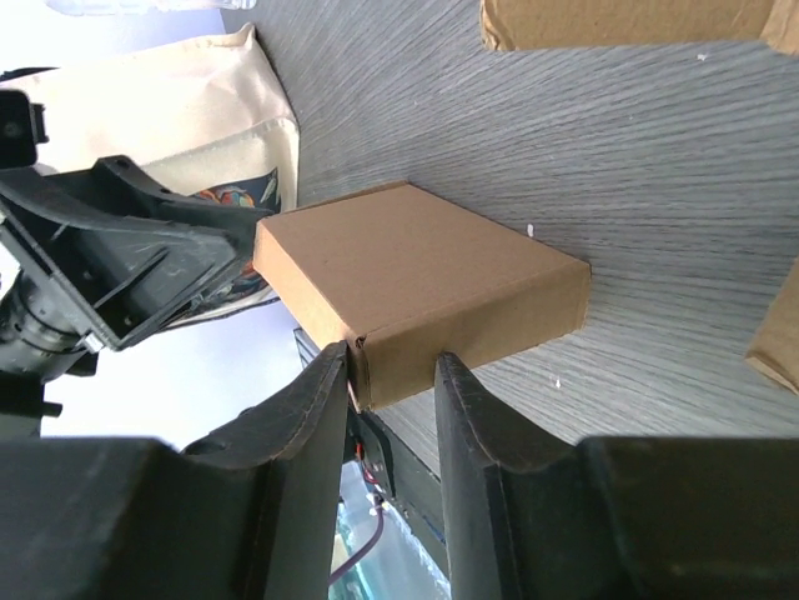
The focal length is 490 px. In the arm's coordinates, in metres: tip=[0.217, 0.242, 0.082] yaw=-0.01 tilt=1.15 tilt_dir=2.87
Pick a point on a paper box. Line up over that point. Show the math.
Paper box: at (772, 355)
Spot straight below the gripper: (572, 302)
Offset right in the picture ≈ 0.067 m
Offset up in the picture ≈ 0.038 m, ignoring height (the point only appears below the landing spot because of the viewpoint)
Picture right, in the arm's axes = (cos(yaw), sin(yaw)) = (cos(-0.01), sin(-0.01)) = (1.000, -0.010)
Picture up, in the arm's axes = (-sin(yaw), cos(yaw)) = (0.010, 1.000)
Move = offset right × picture right + offset up × picture up = 0.067 × (1.000, -0.010) + 0.038 × (0.010, 1.000) = (0.067, 0.037) m
New position = tip + move = (0.217, 0.242) + (0.067, 0.037) = (0.284, 0.279) m
Length of the move = √(0.067² + 0.037²) = 0.077 m
Already lined up (within 0.02 m)? 0.077 ≥ 0.02, so no
